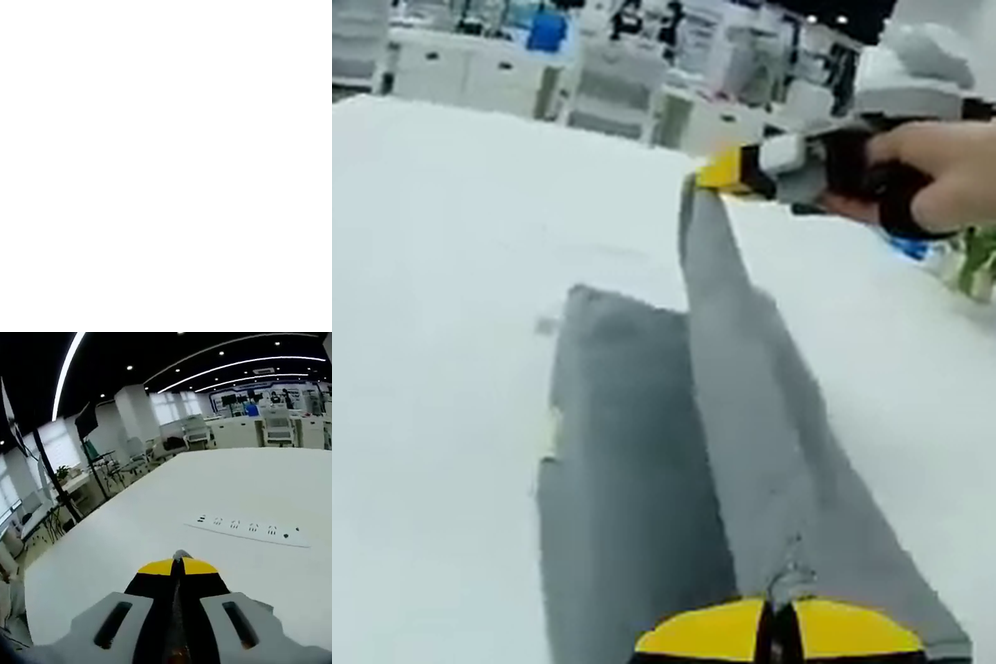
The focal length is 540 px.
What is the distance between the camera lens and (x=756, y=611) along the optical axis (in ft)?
0.316

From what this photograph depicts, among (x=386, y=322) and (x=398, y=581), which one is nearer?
(x=398, y=581)

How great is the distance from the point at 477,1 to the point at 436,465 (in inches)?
242.18

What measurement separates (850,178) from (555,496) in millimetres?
250

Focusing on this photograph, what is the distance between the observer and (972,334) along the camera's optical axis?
26.87 inches

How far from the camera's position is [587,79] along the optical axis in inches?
101.79

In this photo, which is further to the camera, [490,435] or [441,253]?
[441,253]

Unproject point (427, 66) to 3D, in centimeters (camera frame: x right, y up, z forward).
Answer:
(-129.2, 131.8, 230.9)

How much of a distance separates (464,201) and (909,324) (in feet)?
1.842

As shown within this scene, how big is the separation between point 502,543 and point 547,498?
1.48 inches

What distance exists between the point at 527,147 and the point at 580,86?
2.007 metres

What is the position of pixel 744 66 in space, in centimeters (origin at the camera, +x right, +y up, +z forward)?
(46.3, 181.8, 333.2)

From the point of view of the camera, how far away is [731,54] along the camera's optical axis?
3388 millimetres

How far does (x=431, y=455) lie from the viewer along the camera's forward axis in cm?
26.1

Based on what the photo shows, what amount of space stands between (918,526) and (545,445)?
0.240m

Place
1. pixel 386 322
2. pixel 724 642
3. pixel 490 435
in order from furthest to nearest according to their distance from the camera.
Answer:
pixel 386 322 → pixel 490 435 → pixel 724 642

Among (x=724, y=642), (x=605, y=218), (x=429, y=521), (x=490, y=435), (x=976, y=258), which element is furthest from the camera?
(x=976, y=258)

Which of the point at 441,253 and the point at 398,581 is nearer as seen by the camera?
the point at 398,581

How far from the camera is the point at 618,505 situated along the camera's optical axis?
0.866ft

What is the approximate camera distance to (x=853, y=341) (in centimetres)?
52.9

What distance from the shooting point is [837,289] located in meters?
0.656

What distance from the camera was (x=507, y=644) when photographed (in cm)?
18.5

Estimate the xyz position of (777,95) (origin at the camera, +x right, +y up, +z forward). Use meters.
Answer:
(0.715, 1.665, 3.428)
